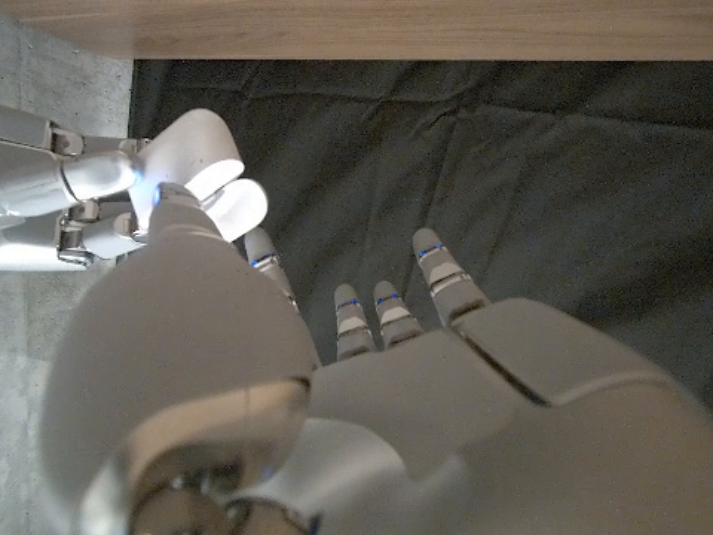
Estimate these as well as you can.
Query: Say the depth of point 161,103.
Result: Estimated at 28.1 inches.
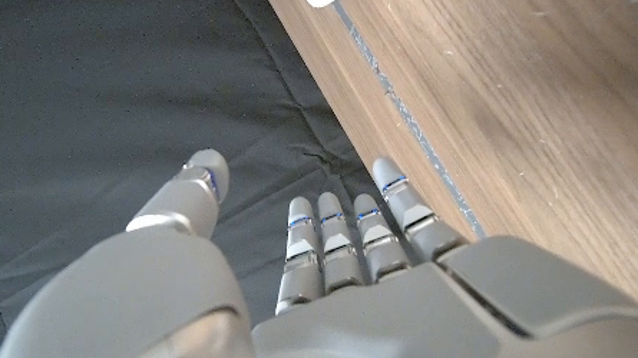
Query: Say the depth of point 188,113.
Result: Estimated at 25.4 inches.
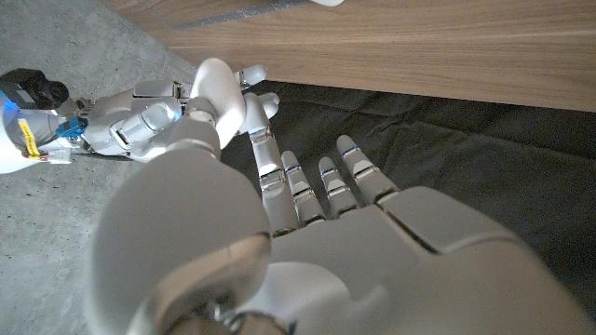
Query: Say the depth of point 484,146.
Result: Estimated at 15.7 inches.
